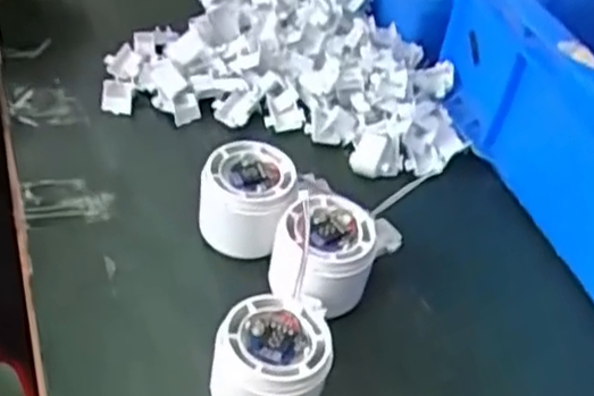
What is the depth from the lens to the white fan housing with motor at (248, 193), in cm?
48.8
